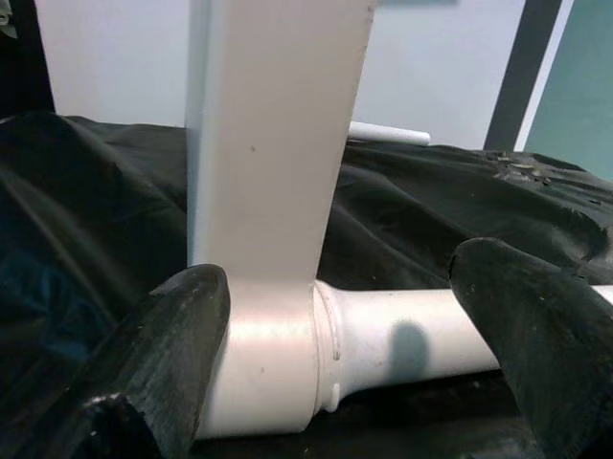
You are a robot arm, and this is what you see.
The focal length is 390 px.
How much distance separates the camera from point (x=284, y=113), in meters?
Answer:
About 0.095m.
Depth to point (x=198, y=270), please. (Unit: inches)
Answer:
About 3.8in.
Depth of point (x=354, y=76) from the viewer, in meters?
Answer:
About 0.095m.
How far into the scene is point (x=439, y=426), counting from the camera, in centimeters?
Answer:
About 13.9cm.
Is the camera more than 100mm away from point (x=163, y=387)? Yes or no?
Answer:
No.
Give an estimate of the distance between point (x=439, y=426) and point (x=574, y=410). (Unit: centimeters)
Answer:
About 8.8cm.
